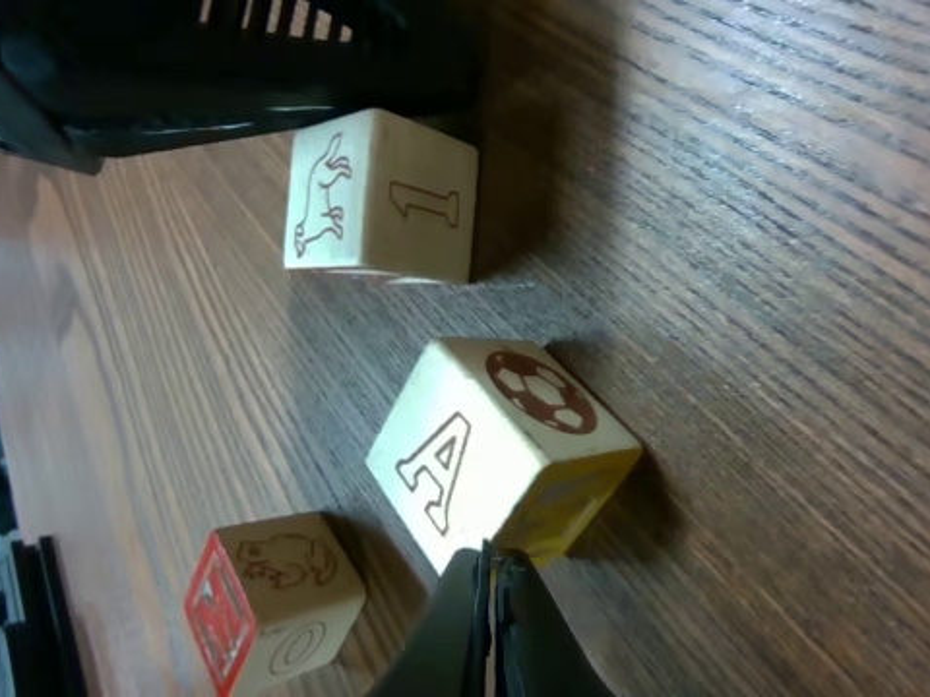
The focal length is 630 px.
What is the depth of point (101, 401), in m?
0.30
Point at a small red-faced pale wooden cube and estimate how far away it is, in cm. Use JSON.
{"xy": [276, 589], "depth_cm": 14.6}
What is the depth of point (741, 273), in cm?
9.9
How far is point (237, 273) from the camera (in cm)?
21.0
